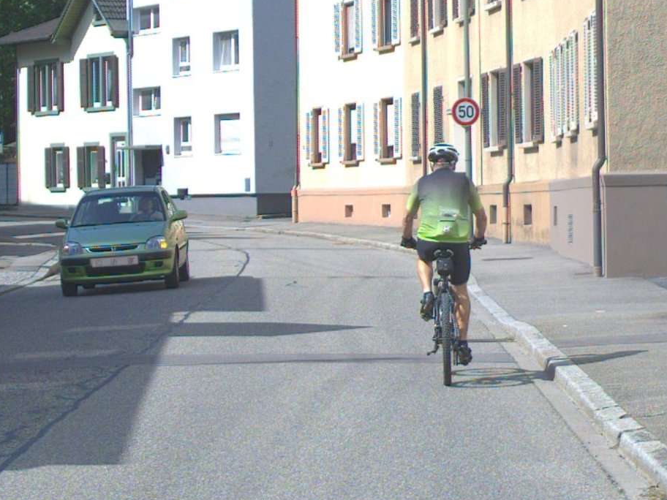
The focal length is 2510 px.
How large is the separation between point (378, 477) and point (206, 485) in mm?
899

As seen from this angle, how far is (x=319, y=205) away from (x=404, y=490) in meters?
60.8

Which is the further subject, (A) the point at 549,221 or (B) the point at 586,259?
(A) the point at 549,221

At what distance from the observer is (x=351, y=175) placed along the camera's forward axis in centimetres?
6997

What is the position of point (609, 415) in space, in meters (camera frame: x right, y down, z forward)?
(1.76, 1.05, 15.92)

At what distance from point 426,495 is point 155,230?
75.9 ft

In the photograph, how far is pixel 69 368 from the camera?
19934 mm

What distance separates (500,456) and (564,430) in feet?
4.80

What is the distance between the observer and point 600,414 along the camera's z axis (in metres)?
16.0

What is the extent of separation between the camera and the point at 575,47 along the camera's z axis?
144ft

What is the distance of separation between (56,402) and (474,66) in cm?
3923

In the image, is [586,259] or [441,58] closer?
[586,259]

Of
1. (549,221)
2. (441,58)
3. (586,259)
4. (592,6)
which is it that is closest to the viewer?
(586,259)

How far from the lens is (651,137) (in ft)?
110

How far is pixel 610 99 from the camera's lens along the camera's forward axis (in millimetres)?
36023

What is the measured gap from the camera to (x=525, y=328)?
957 inches

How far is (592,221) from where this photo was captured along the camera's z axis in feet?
132

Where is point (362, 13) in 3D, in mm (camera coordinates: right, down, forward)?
(796, -6418, 68276)

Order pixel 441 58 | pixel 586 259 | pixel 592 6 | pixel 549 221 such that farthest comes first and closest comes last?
pixel 441 58
pixel 549 221
pixel 592 6
pixel 586 259

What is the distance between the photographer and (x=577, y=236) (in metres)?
43.4

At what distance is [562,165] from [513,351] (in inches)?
981

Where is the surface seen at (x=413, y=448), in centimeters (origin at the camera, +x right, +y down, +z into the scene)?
(45, 111, 1414)

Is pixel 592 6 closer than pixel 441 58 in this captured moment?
Yes
